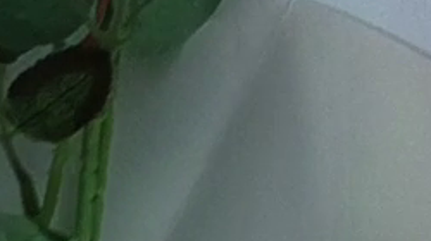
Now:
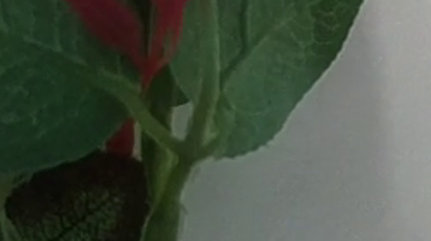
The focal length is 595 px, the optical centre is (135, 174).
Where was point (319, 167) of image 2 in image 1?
out of view
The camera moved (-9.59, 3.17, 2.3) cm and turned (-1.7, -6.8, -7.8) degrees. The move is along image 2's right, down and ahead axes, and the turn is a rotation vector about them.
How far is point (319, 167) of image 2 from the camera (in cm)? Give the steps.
Match in image 1: out of view, so can't triangulate
Depth ≈ 15.0 cm
